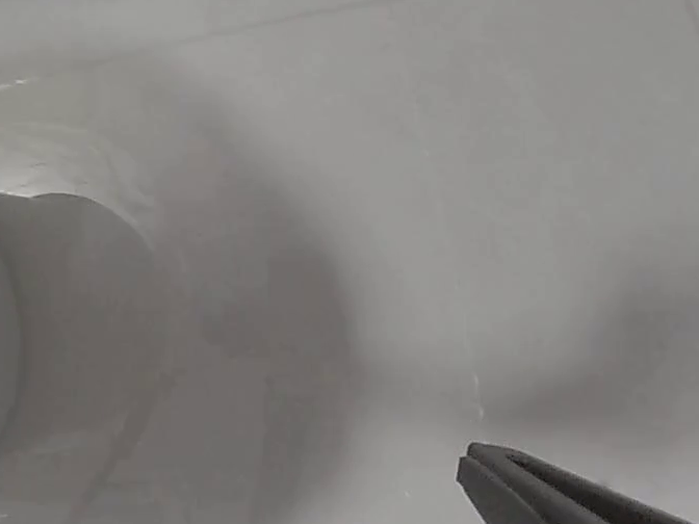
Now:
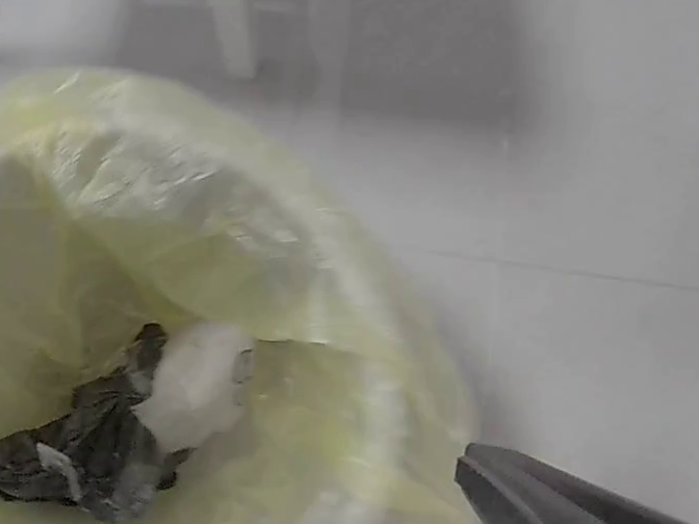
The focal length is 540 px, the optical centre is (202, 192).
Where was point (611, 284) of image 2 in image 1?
[420, 3]
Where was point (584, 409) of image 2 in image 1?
[446, 196]
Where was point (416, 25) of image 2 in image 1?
out of view
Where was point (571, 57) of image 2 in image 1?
out of view
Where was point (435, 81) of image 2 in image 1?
out of view
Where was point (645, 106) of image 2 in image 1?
out of view
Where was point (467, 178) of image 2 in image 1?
out of view
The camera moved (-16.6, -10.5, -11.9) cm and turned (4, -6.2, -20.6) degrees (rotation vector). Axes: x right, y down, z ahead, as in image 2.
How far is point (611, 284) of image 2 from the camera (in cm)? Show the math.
Match in image 1: (420, 3)
Lens distortion: too large to triangulate
Depth by eye ≈ 37.4 cm
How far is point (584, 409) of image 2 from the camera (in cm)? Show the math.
Match in image 1: (446, 196)
Lens distortion: too large to triangulate
Depth by eye ≈ 35.2 cm
